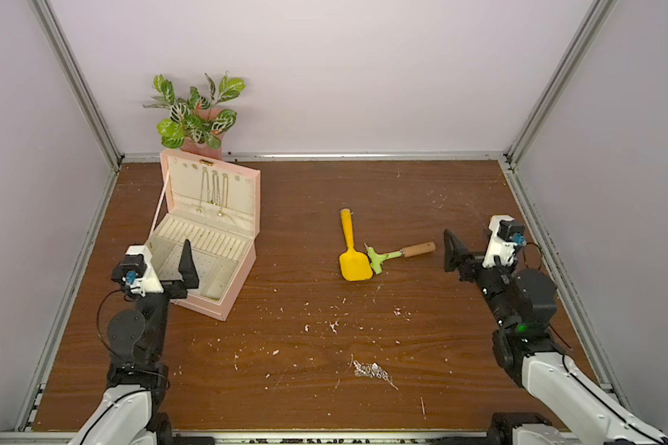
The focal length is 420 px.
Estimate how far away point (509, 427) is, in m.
0.650
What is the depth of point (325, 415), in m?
0.798
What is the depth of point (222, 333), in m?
0.907
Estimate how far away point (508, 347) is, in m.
0.647
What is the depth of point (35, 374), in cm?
90.6
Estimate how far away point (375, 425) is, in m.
0.793
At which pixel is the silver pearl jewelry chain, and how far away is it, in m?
(373, 369), 0.852 m
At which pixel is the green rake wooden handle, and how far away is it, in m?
(376, 259), 1.015 m
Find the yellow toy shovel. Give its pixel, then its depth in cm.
(354, 264), 99.8 cm
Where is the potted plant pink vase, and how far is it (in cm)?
(195, 123), 90.6 cm
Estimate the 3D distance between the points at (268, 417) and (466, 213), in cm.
70.2
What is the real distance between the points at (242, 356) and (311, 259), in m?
0.278
